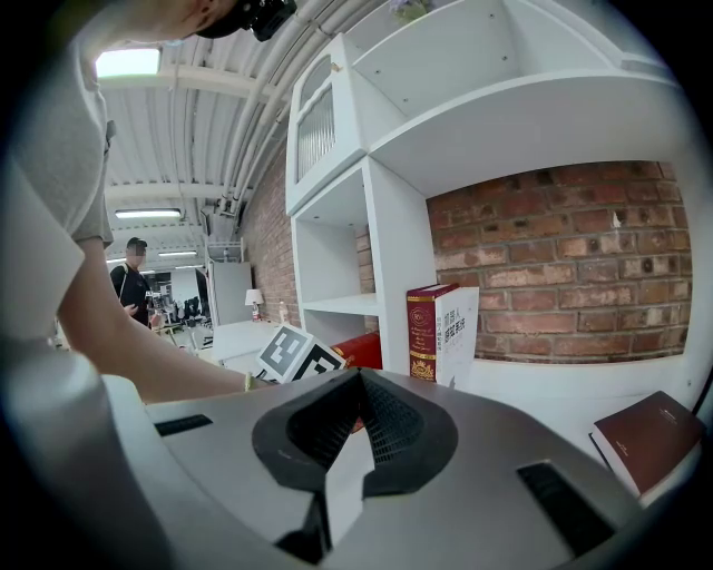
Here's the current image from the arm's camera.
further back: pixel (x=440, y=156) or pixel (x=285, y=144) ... pixel (x=285, y=144)
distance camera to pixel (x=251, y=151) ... 1282 mm
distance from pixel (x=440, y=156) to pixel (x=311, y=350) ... 366 mm
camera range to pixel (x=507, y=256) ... 336 mm
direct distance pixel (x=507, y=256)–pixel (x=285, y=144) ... 1869 mm
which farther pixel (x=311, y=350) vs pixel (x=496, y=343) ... pixel (x=496, y=343)
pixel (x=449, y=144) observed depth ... 204 mm
